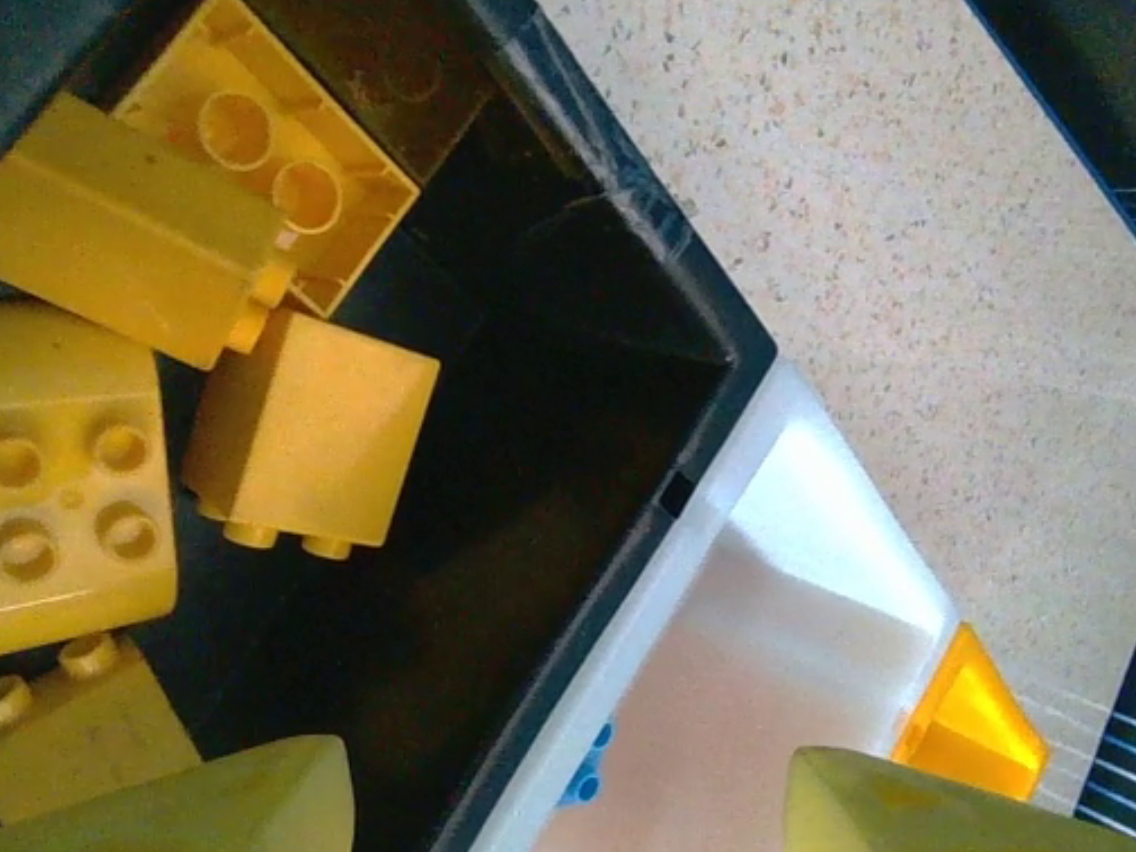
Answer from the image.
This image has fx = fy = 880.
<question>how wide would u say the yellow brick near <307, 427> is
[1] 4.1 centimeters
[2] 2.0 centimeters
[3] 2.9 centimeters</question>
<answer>[1] 4.1 centimeters</answer>
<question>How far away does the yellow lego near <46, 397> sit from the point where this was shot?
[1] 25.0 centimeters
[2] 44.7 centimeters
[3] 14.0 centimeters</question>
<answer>[3] 14.0 centimeters</answer>
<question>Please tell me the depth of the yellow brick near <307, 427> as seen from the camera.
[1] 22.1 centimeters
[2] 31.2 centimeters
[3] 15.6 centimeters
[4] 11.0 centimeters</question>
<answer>[3] 15.6 centimeters</answer>
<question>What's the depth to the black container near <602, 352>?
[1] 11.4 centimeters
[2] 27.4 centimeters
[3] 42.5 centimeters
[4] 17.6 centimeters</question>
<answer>[4] 17.6 centimeters</answer>
